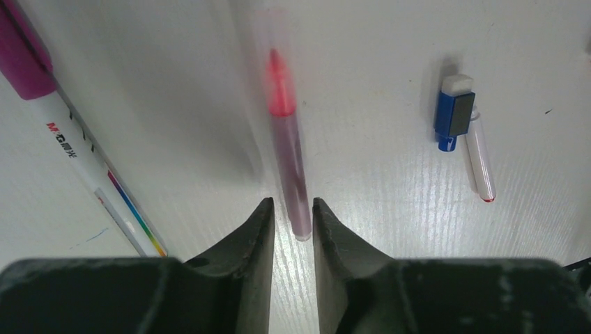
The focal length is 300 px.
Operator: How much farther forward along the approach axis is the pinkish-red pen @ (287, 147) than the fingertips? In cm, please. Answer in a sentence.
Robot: Only counting the approach direction, the pinkish-red pen @ (287, 147) is forward of the fingertip plane by 2.1 cm.
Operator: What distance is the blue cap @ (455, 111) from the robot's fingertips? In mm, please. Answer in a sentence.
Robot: The distance from the fingertips to the blue cap @ (455, 111) is 93 mm.
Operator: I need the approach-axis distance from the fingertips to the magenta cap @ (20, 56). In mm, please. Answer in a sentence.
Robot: Along the gripper's pointing direction, the magenta cap @ (20, 56) lies ahead of the fingertips by 11 mm.
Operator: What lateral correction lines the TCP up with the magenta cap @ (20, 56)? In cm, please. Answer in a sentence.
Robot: The left-right offset of the magenta cap @ (20, 56) with respect to the end effector is 9.0 cm left.
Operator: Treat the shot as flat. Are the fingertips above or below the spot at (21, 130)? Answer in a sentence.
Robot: In the shot, the fingertips are below the spot at (21, 130).
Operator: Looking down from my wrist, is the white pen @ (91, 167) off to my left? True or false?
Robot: True
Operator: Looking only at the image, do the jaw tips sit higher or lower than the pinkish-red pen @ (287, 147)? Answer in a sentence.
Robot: In the image, the jaw tips appear lower than the pinkish-red pen @ (287, 147).
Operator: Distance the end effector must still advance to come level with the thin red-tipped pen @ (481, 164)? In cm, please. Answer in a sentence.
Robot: Ignoring sideways offset, the thin red-tipped pen @ (481, 164) is ahead of the fingertips along the gripper's pointing direction by 3.6 cm.
